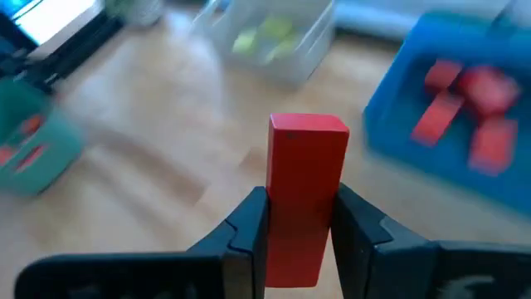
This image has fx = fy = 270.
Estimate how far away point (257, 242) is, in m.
0.069
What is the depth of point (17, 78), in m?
0.526
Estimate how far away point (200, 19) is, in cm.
42.9
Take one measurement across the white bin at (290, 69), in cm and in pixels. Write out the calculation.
Actual size ≈ 20.4 cm
Edge pixels: (212, 42), (331, 42)
Size in pixels = 331 − 212 = 119 px
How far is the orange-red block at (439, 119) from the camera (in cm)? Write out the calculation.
Actual size ≈ 3.1 cm
Edge pixels: (426, 110), (448, 125)
Size in pixels = √((448 − 426)² + (125 − 110)²) = 27 px
Distance = focal length × actual size ÷ size in pixels = 270 × 3.1 ÷ 27 = 31.0 cm
